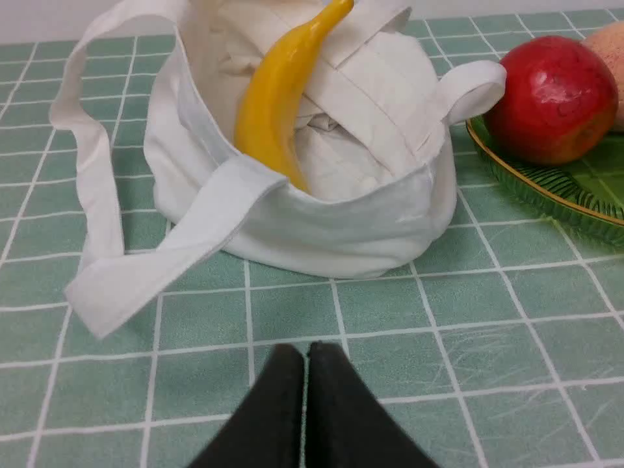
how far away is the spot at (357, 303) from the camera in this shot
12.4in.
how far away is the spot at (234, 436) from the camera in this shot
3.2in.
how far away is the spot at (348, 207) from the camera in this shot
10.7in.
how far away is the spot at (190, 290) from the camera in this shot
12.7in.
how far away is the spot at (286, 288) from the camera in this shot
12.7in.
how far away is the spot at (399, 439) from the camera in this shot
3.2in.
